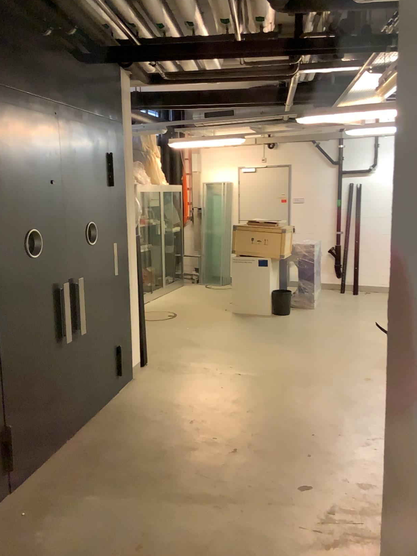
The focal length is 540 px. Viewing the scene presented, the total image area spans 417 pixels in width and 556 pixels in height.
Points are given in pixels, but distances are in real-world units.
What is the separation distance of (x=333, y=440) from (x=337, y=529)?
106 centimetres

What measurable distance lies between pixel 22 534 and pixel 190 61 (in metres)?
3.01

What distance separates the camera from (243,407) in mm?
4700

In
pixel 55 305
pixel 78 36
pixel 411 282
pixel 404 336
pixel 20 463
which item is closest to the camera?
pixel 411 282

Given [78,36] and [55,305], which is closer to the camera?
[78,36]

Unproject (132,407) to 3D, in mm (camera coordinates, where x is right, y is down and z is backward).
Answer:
(-669, 1133, -4752)

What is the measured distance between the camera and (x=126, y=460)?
3.81 meters

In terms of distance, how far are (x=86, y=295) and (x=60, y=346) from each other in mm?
623

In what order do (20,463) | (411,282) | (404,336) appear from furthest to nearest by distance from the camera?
(20,463) → (404,336) → (411,282)

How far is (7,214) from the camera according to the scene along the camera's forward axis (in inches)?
130

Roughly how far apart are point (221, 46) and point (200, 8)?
10.1 inches

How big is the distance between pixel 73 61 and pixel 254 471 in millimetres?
2740

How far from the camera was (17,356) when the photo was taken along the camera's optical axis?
348 centimetres

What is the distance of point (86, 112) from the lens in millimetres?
2301

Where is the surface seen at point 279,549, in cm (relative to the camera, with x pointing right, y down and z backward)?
(37, 142, -285)

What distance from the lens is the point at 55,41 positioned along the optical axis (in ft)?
7.33

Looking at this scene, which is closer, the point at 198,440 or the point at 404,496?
the point at 404,496

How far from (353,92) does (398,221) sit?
5.09 ft

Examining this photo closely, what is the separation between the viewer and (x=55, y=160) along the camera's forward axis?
387 cm

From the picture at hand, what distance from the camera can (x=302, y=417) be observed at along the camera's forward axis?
4448 mm

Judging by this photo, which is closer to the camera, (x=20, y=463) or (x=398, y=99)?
(x=398, y=99)

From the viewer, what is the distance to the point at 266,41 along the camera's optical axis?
3.46 metres

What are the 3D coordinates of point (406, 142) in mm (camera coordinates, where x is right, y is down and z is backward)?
(295, -201, -803)
